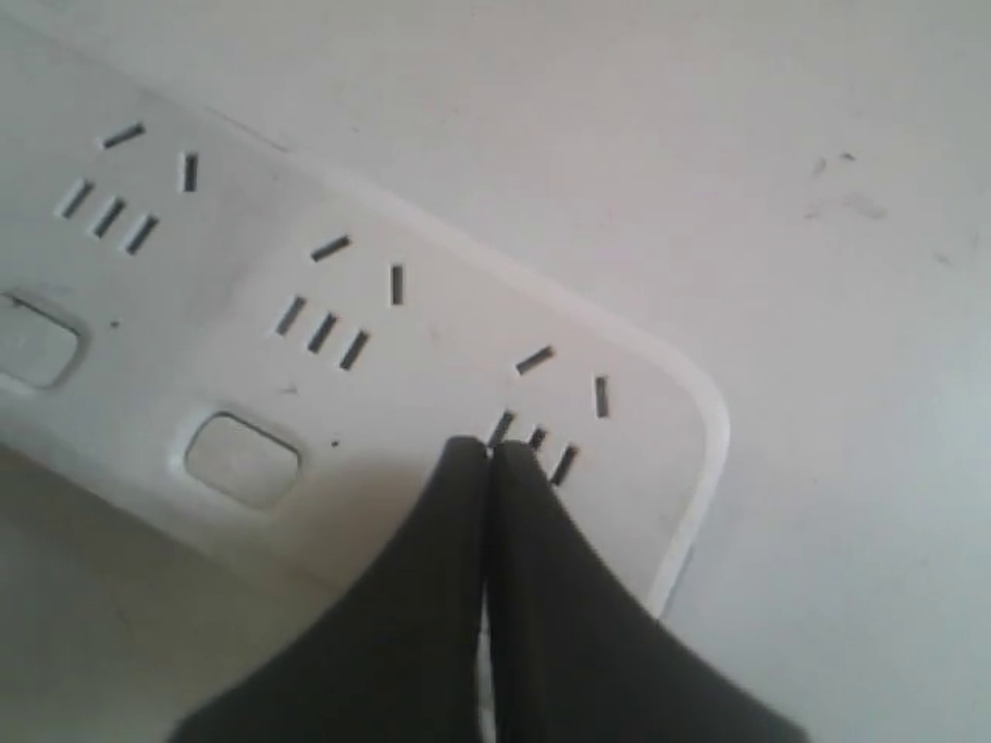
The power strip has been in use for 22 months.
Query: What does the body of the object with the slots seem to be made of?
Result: Hard plastic
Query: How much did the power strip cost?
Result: I can't tell the price of the power strip from this photo.
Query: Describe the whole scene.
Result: A white power strip with rounded corners lies diagonally on a pale, slightly marked surface. Groups of dark slots and rounded buttons can be seen on it. Dark gripper fingers reach in from the bottom of the view, covering part of it.
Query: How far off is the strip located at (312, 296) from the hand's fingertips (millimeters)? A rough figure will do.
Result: 54
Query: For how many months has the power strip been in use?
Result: The power strip has been in use for 22 months.
